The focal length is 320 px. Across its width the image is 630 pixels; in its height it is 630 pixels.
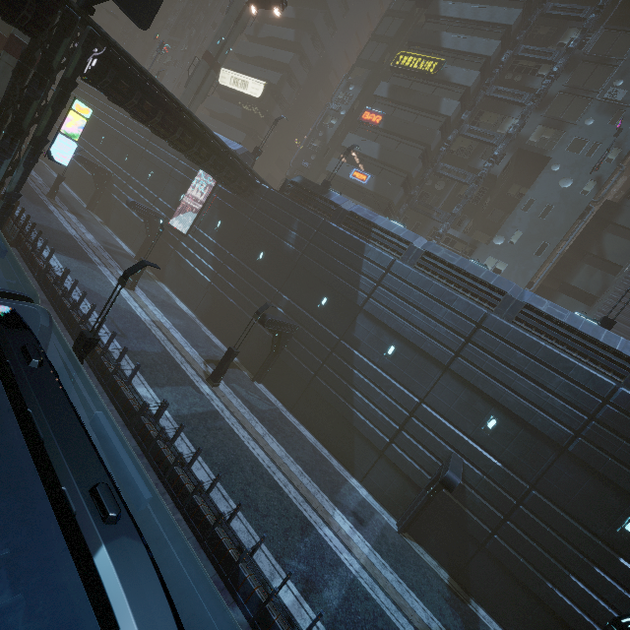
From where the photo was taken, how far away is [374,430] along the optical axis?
18078mm

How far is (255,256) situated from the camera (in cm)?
2436

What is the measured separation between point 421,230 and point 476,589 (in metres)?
27.3

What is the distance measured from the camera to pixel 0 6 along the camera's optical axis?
480 inches

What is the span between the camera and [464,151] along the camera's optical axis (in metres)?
31.1

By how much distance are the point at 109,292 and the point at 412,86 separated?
110ft

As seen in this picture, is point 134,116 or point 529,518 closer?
point 529,518

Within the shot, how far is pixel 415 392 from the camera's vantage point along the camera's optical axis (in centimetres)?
1764

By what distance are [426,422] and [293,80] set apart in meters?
48.5

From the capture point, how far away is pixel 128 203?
2634 centimetres

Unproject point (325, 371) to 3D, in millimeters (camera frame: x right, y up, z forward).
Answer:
(657, -3597, 20016)

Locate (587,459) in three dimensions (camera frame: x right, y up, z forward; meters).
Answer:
(12.00, -6.36, 13.88)

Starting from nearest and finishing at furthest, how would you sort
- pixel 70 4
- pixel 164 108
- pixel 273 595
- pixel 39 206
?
1. pixel 273 595
2. pixel 70 4
3. pixel 164 108
4. pixel 39 206

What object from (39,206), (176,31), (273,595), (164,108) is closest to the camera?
(273,595)

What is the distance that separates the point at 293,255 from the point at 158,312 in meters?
10.4

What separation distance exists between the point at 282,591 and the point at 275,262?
1862 cm

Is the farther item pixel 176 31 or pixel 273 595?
pixel 176 31

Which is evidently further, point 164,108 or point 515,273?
point 515,273

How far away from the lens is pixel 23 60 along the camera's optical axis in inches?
587

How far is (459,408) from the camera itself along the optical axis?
16.6 meters

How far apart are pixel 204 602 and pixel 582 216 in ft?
117

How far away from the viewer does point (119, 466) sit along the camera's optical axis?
5094mm

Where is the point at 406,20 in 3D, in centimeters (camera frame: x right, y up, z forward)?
(1004, 3249, 3472)
